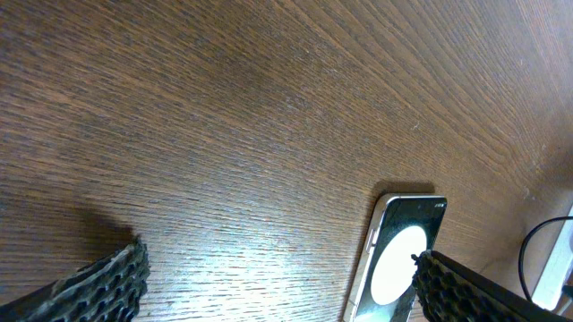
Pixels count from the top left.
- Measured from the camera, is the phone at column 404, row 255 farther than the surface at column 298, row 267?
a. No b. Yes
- b
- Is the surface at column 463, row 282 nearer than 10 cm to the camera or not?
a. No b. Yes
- b
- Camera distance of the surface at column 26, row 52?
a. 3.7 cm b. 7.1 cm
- b
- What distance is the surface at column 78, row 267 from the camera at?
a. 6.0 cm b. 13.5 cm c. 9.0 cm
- c
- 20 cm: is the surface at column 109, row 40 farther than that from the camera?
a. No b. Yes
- a
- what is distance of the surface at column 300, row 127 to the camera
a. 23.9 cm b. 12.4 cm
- b
